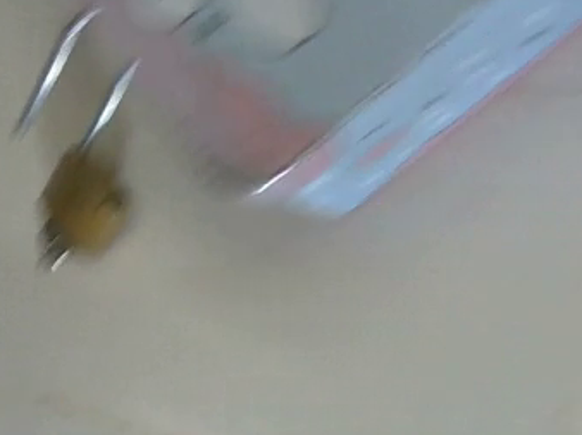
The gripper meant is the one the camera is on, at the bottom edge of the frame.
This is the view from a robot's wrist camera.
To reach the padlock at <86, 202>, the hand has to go left.
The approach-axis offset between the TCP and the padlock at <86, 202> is 0.15 m.
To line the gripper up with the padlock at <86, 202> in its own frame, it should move 0.07 m to the left and 0.04 m down.
